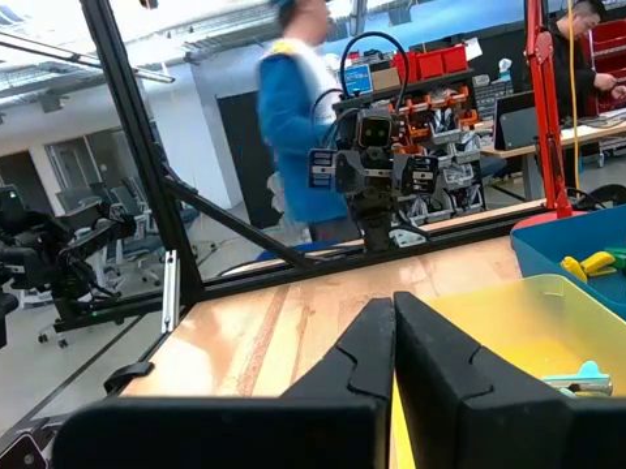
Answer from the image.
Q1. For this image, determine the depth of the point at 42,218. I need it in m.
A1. 0.828 m.

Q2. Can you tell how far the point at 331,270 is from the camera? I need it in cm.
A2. 77.2 cm.

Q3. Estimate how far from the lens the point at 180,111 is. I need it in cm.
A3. 504.6 cm.

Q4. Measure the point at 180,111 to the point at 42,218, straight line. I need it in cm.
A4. 456.3 cm.

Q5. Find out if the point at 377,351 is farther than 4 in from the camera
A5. No.

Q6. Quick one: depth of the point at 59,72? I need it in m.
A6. 4.612 m.

